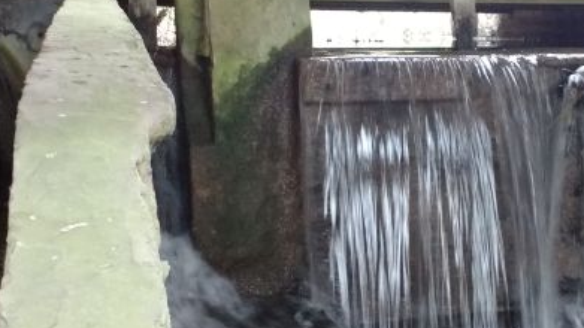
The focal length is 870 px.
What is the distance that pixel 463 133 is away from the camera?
427cm

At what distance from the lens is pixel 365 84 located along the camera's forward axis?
416 cm

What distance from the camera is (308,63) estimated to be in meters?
4.19

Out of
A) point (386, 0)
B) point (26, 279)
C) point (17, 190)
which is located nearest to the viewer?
point (26, 279)

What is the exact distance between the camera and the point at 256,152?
4.30 m

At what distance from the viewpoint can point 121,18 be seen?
3.47 metres

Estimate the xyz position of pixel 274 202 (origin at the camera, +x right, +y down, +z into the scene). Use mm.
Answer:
(-85, 189, 4319)

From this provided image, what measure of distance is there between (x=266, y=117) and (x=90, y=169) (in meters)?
2.46

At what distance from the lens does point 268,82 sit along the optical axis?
4.30m

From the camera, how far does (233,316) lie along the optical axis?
3.96 m

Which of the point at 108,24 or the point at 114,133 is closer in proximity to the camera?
the point at 114,133

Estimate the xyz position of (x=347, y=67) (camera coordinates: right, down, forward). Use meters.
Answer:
(0.27, -0.46, 4.15)

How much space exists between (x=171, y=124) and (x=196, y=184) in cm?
189

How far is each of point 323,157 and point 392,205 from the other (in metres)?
0.41

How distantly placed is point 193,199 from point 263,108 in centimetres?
56

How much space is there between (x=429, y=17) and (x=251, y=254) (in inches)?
339

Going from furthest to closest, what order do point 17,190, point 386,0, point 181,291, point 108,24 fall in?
point 386,0, point 181,291, point 108,24, point 17,190

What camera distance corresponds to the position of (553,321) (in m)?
4.35

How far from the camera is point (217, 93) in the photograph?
4263 millimetres

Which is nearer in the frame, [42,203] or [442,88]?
[42,203]

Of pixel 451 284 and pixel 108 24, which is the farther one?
pixel 451 284

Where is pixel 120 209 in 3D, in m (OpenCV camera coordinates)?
(-0.33, 0.09, 1.72)

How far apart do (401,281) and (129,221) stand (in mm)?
2725
